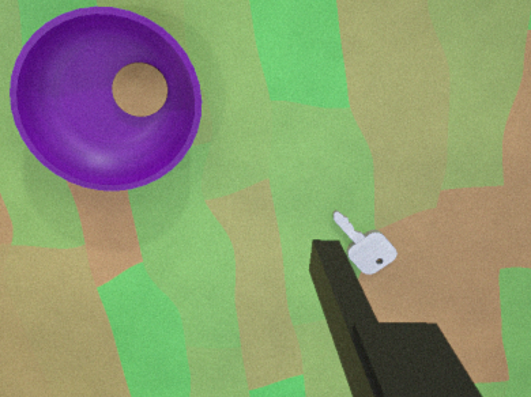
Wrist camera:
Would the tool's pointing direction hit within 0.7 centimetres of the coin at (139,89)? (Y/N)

N.

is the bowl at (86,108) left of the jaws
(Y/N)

Y.

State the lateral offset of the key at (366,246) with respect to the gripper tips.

Close to 10.3 centimetres to the right.

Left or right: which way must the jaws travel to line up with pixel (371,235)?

Pretty sure it's right.

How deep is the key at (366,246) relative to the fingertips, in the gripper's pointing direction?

11.1 centimetres.

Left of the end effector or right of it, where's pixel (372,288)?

I'd say right.

